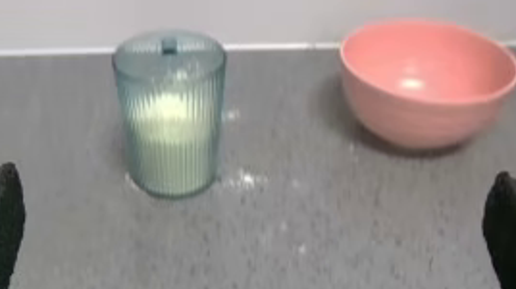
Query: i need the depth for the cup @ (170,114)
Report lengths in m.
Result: Depth: 0.450m.
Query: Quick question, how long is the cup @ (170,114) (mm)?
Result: Around 133mm long.
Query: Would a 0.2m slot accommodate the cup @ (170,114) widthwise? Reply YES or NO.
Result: YES
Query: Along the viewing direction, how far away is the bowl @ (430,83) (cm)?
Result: The bowl @ (430,83) sits about 57.4cm away.
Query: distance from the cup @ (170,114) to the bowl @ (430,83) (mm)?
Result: About 270mm, straight-line.
